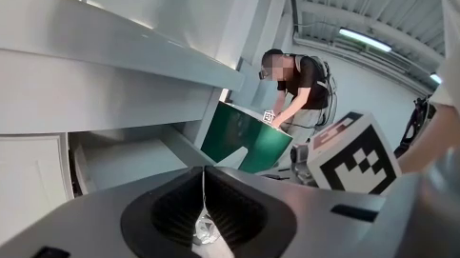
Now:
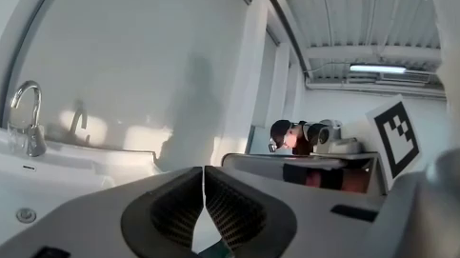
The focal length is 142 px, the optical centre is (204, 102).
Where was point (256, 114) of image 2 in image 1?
[246, 48]
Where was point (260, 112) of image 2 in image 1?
[250, 48]
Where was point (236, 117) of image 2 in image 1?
[229, 41]
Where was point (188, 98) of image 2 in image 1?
[187, 7]
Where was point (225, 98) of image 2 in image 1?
[220, 20]
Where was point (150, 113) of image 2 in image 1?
[150, 12]
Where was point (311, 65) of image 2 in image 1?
[303, 19]
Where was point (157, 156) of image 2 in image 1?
hidden
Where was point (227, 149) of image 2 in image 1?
hidden
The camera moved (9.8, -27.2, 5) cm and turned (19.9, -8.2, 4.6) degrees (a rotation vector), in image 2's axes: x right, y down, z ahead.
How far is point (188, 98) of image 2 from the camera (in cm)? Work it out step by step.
Match in image 1: (187, 7)
Lens distortion: too large to triangulate
Estimated depth: about 97.2 cm
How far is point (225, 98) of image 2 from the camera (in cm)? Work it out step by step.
Match in image 1: (220, 20)
Lens distortion: too large to triangulate
Estimated depth: about 126.4 cm
